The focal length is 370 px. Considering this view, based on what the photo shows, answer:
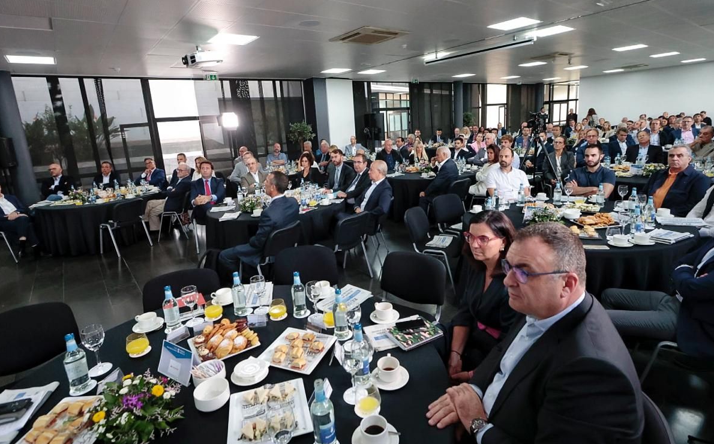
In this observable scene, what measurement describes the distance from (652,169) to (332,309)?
6.86 meters

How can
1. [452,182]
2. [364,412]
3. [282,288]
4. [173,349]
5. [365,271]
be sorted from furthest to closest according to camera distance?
1. [452,182]
2. [365,271]
3. [282,288]
4. [173,349]
5. [364,412]

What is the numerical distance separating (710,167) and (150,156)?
12.7m

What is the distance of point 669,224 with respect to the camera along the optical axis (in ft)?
11.5

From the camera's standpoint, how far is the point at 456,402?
146cm

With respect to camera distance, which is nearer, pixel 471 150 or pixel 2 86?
pixel 2 86

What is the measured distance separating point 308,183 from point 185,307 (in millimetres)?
4806

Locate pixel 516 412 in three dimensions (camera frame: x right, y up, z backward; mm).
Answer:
(594, -707, -1368)

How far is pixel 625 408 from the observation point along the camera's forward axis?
1.09m

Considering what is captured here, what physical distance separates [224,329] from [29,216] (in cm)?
726

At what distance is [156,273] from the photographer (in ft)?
18.2

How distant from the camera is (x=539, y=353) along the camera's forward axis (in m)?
1.35

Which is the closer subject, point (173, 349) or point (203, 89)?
point (173, 349)

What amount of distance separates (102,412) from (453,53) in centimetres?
1021

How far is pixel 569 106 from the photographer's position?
76.4ft

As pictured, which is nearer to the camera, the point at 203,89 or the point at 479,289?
the point at 479,289

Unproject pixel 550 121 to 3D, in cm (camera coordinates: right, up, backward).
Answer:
(1171, 608, -2217)

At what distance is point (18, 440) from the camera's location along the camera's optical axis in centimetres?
141

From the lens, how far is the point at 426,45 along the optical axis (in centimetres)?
831

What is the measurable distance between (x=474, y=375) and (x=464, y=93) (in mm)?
18863

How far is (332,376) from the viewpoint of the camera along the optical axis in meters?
1.66

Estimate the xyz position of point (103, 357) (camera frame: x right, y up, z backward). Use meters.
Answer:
(-1.31, -0.70, -1.91)

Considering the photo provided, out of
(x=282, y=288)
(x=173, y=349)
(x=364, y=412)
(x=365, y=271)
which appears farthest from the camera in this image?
(x=365, y=271)
